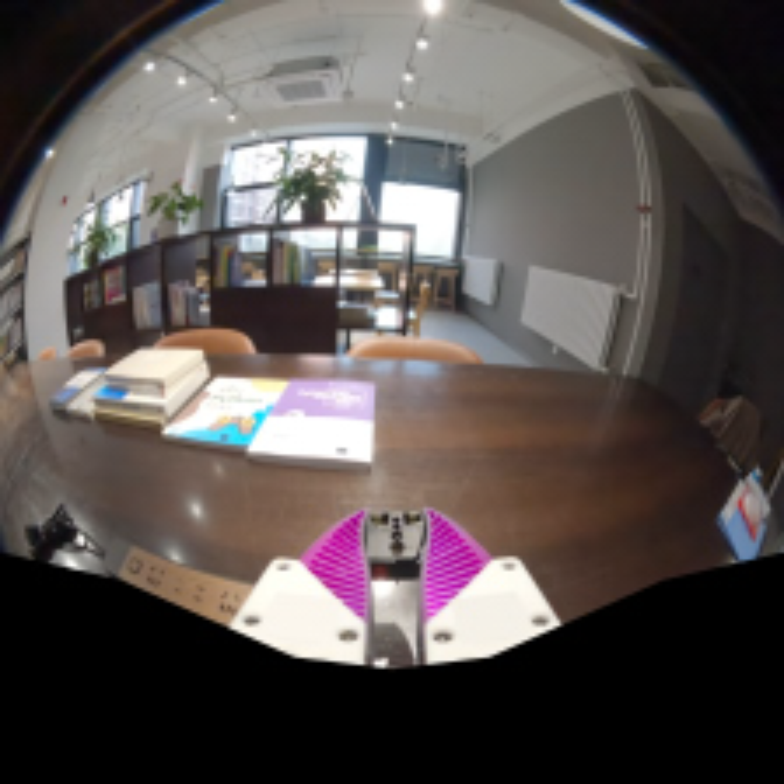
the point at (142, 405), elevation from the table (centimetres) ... 4
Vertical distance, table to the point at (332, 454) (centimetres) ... 2
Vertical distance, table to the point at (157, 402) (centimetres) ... 5
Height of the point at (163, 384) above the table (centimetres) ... 8
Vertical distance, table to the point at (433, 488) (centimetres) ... 0
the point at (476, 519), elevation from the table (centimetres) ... 0
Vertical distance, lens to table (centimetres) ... 31
